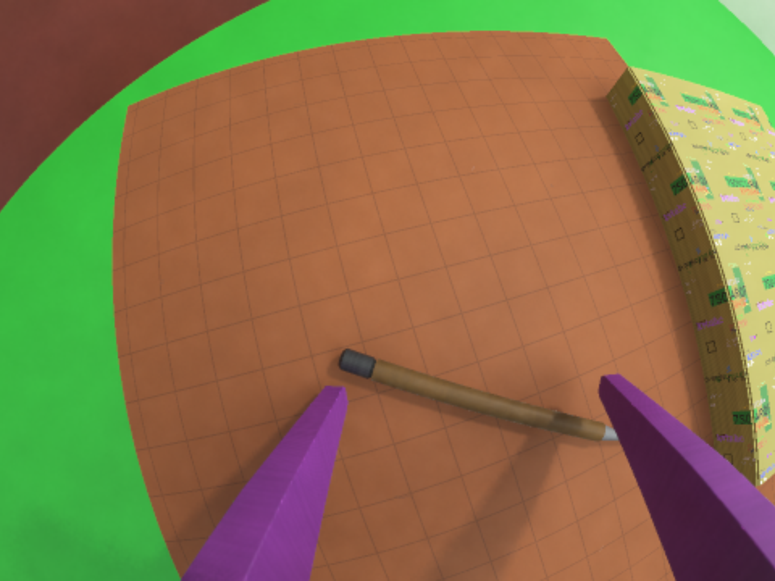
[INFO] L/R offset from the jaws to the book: right 118 mm
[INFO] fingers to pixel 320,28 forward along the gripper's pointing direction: 99 mm
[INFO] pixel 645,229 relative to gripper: right 80 mm, up 41 mm, forward 56 mm
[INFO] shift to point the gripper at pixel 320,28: left 71 mm, up 140 mm
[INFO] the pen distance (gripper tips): 3 mm
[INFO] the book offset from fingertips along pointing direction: 27 mm
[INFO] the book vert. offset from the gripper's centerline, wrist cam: up 34 mm
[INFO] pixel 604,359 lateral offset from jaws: right 50 mm
